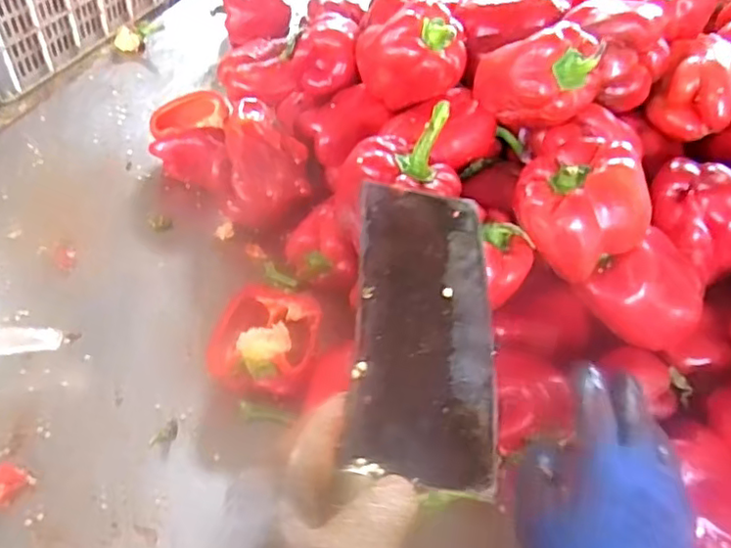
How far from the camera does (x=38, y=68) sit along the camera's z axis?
44.37 inches

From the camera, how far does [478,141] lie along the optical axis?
52.6 centimetres

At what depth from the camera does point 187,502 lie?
1.522 ft

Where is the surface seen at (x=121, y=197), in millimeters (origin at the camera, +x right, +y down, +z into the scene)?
(-259, -82, 660)

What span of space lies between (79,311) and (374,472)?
37.9cm

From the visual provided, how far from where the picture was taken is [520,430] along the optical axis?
0.45 meters

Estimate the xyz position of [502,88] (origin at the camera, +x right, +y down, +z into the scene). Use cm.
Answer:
(11.1, -15.0, 51.1)

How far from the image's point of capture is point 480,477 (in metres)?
0.33

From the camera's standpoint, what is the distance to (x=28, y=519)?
44.0 centimetres

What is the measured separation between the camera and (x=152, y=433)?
48.9 centimetres

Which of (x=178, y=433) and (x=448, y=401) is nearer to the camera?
(x=448, y=401)

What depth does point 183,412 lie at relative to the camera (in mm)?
502

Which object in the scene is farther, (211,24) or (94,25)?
(94,25)

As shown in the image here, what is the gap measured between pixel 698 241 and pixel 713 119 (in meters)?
0.10

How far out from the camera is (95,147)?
0.70 m

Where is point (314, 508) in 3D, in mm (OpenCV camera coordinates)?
(-22, 103, 276)

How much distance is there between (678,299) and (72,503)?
0.47 metres

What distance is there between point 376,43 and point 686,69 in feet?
0.86

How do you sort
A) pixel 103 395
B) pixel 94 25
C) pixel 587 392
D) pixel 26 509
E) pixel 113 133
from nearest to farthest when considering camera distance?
pixel 587 392 → pixel 26 509 → pixel 103 395 → pixel 113 133 → pixel 94 25

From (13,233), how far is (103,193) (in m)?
0.10

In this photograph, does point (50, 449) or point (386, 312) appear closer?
point (386, 312)

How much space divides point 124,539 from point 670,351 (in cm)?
43.4

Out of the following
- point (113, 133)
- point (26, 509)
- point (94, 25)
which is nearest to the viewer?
point (26, 509)
